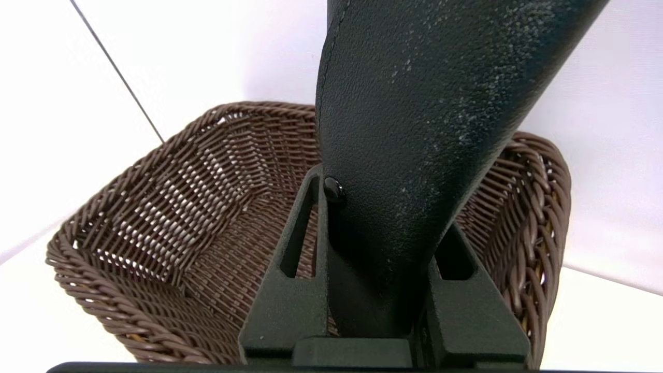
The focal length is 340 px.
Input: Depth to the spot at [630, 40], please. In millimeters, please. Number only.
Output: 148
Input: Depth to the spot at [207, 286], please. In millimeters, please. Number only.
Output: 284
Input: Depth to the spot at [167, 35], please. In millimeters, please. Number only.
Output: 346
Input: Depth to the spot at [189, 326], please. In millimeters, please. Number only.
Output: 191
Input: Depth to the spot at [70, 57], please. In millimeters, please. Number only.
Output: 410
